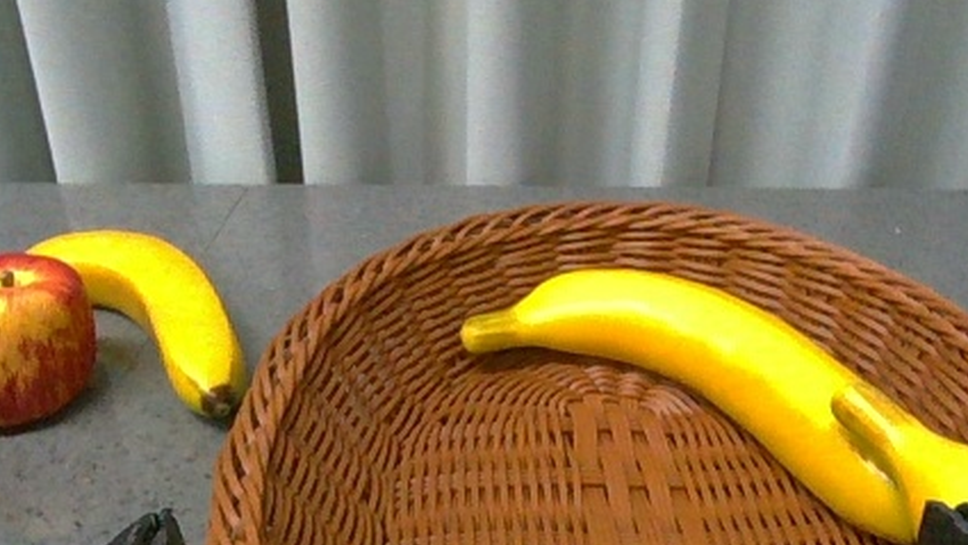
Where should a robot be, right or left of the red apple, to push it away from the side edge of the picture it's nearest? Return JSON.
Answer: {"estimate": "left"}
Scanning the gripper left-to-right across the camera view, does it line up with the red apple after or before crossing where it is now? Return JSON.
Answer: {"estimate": "before"}
